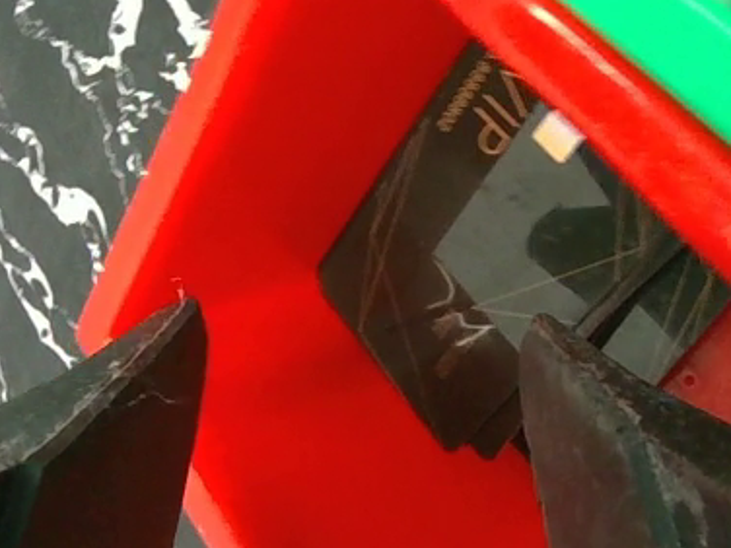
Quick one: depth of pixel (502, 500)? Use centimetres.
19.4 cm
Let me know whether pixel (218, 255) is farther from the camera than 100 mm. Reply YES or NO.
YES
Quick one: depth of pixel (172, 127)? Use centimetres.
15.1 cm
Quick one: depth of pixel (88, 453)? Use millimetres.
93 mm
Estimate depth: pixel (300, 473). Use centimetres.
17.3 cm
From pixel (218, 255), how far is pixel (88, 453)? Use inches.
3.5 in
